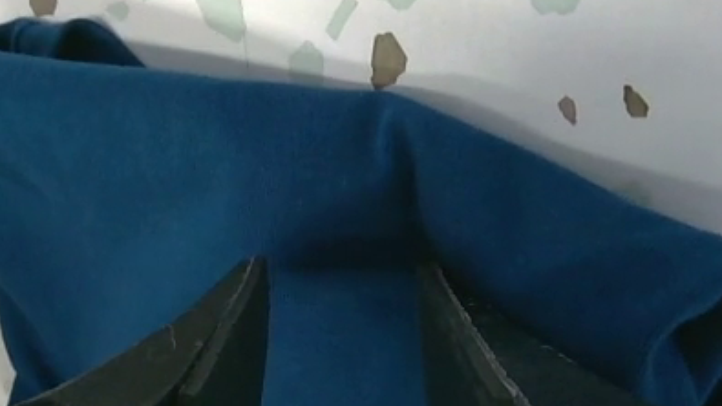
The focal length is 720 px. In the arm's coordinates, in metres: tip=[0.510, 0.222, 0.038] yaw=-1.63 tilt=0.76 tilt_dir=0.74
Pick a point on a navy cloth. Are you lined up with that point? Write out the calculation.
Navy cloth: pixel (106, 181)
Spot straight below the gripper: (357, 263)
Offset right in the picture ≈ -0.067 m
Offset up in the picture ≈ 0.008 m
Picture right, in the arm's axes = (cos(yaw), sin(yaw)) = (cos(-1.63), sin(-1.63)) = (-0.059, -0.998)
Picture up, in the arm's axes = (-sin(yaw), cos(yaw)) = (0.998, -0.059)
Move = offset right * picture right + offset up * picture up = -0.067 * (-0.059, -0.998) + 0.008 * (0.998, -0.059) = (0.012, 0.066) m
Goal = tip + move = (0.510, 0.222) + (0.012, 0.066) = (0.522, 0.288) m
Distance to move = sqrt(0.012^2 + 0.066^2) = 0.067 m
Lined up (within 0.02 m)? 0.067 >= 0.02, so no
